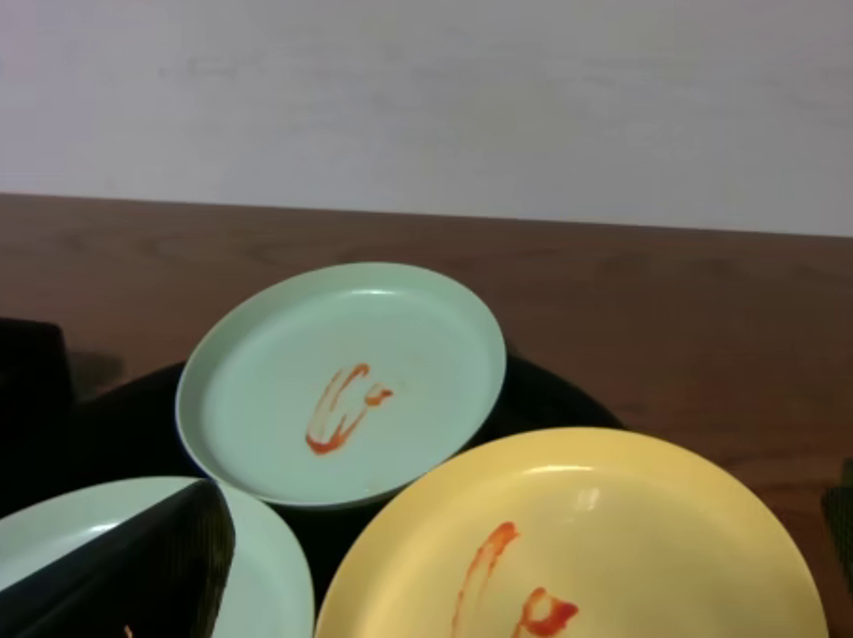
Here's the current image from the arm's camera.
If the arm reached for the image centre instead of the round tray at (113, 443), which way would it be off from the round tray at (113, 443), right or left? Right.
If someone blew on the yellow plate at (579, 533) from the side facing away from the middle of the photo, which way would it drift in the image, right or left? Left.
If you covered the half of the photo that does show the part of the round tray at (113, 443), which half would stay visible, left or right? Right.
